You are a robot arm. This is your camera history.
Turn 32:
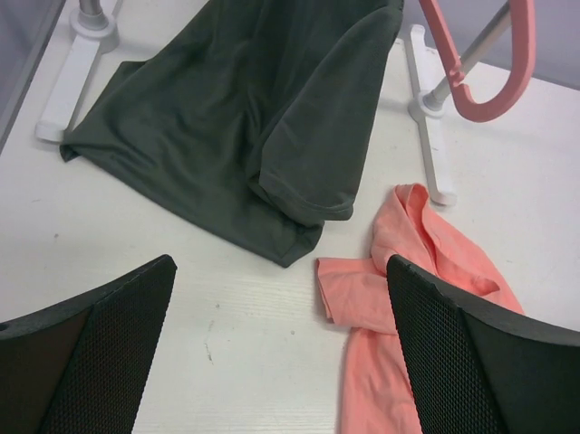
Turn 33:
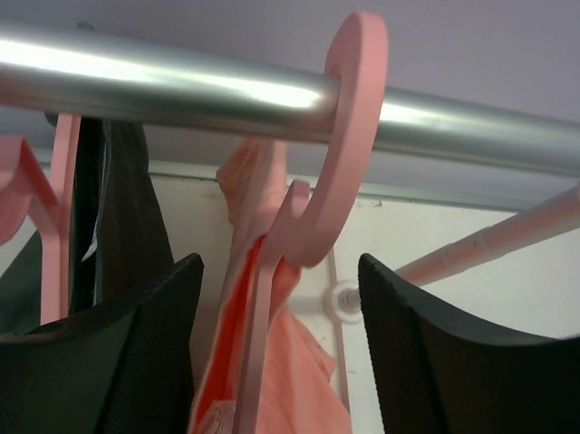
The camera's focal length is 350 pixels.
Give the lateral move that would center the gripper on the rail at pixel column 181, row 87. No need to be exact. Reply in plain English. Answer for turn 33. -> Taken left-right from the claw, the rail at pixel column 181, row 87 is located 19 mm left.
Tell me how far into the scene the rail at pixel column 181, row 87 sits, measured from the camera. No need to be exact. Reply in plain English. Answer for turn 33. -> Seen from the camera, the rail at pixel column 181, row 87 lies at a depth of 83 mm.
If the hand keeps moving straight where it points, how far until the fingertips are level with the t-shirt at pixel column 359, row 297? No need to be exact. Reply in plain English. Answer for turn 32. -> Along where the gripper points, the separation between its tips and the t-shirt at pixel column 359, row 297 is 131 mm.
